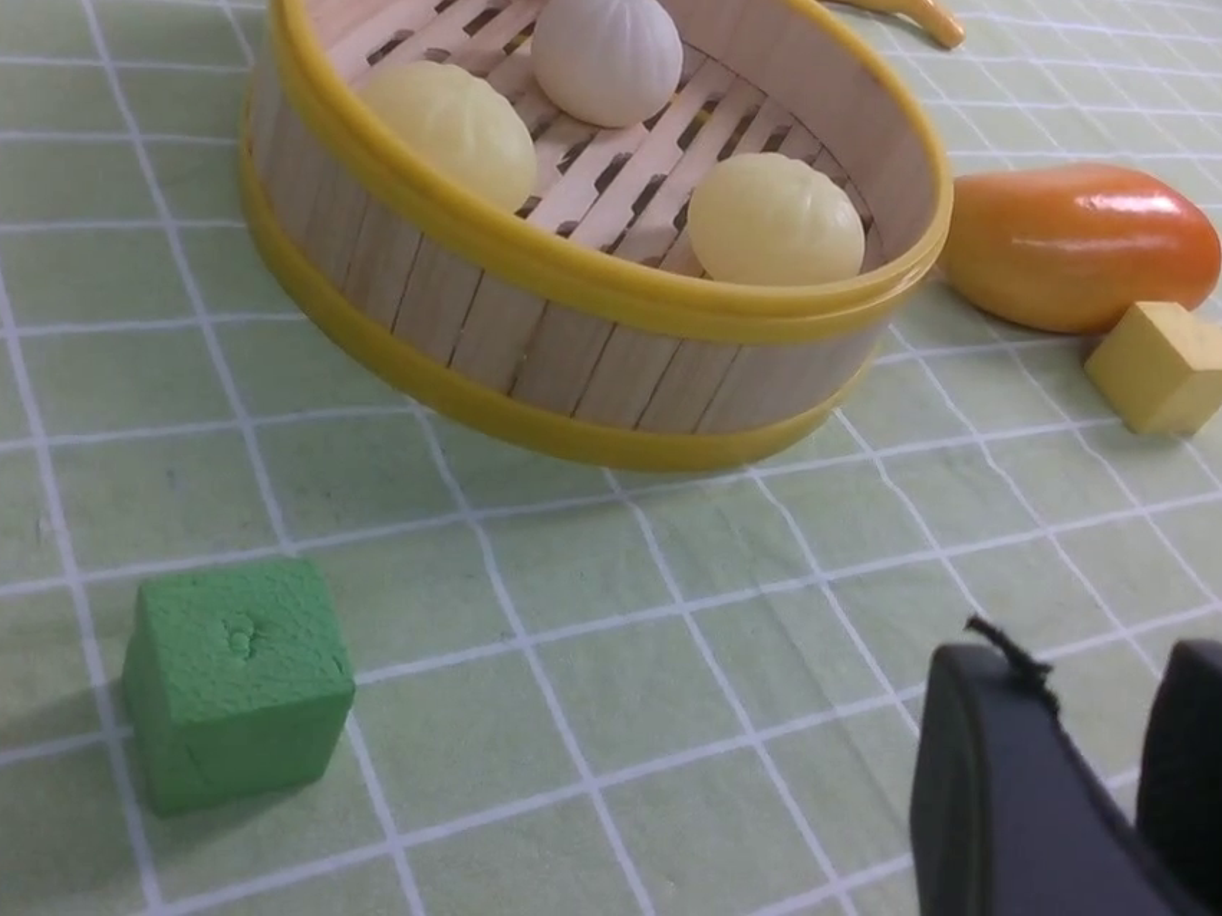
- I'd like to know the width of the yellow cube located at (1166, 368). A rough figure will do.
- Close to 5 cm.
- Give an estimate of the distance between the yellow cube located at (1166, 368) and the basket located at (540, 315). A rough figure will do.
- roughly 24 cm
- Is the yellow cube located at (1166, 368) nearer to the camera than the basket located at (540, 315), or the other way round?
- The basket is nearer the lens.
